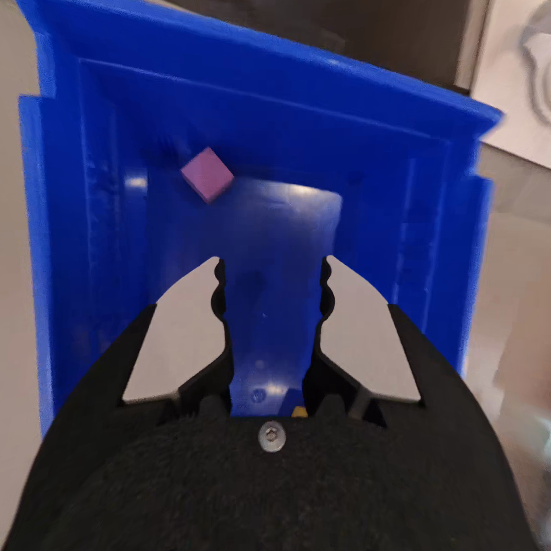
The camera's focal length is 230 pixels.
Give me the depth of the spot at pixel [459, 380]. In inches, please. approx. 2.5 inches
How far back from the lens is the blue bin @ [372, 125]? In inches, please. approx. 5.3 inches
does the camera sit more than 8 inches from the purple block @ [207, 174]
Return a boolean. false
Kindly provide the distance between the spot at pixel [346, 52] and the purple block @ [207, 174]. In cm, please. approx. 17.0 centimetres
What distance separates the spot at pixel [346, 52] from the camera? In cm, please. approx. 20.1 centimetres
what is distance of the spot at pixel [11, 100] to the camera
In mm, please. approx. 150 millimetres
